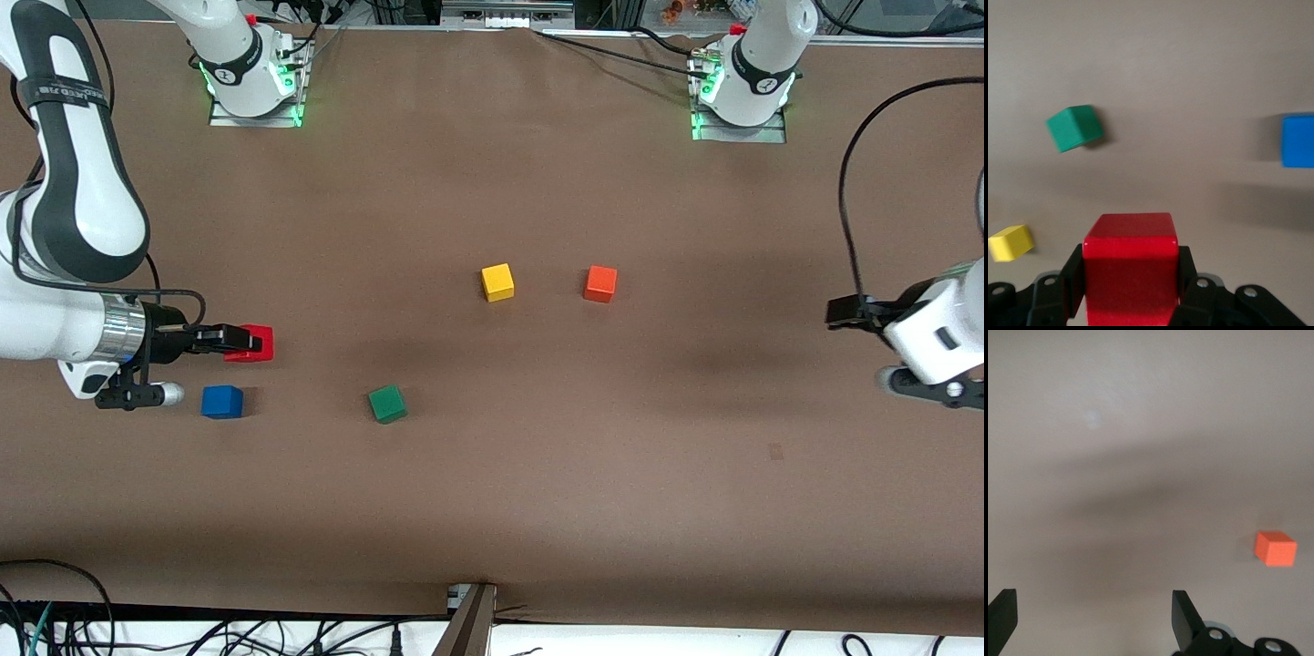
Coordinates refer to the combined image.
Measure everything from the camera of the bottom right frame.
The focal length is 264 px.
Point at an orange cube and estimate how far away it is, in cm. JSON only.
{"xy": [1275, 548], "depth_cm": 48.1}
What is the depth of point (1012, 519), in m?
0.53
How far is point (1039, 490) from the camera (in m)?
0.51
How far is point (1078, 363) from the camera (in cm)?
44.2
